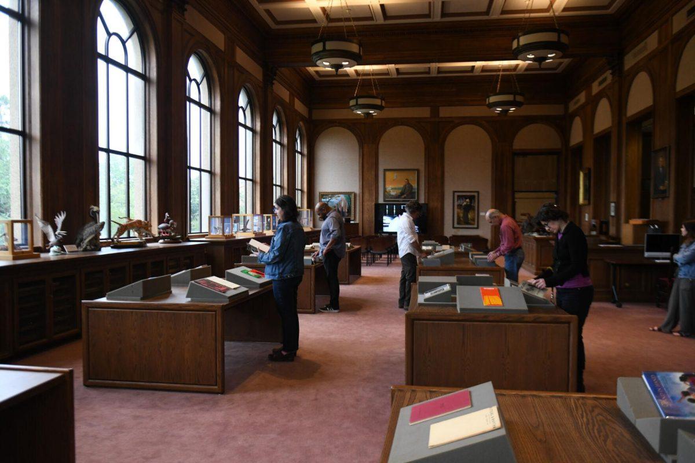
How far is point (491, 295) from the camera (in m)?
3.683
